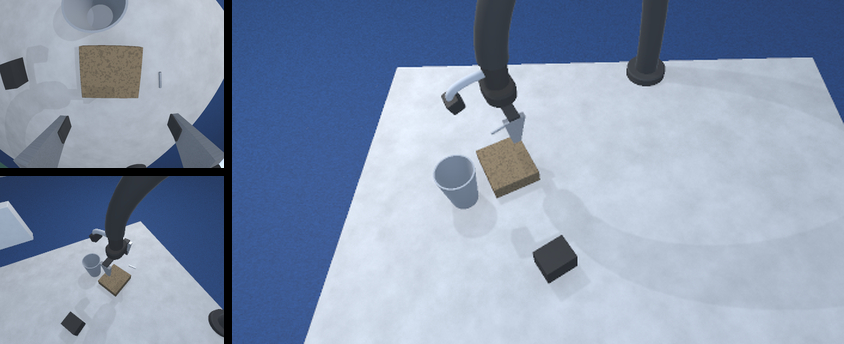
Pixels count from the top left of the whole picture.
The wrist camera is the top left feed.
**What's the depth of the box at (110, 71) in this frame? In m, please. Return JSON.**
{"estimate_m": 0.202}

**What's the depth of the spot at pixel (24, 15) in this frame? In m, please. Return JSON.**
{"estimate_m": 0.179}

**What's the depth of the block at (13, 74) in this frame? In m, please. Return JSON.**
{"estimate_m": 0.185}

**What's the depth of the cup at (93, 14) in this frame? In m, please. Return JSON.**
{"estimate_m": 0.189}

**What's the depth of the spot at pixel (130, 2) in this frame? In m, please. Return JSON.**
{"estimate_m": 0.184}

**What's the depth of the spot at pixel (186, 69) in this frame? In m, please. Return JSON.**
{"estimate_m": 0.235}

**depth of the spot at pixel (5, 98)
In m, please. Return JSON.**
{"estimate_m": 0.254}

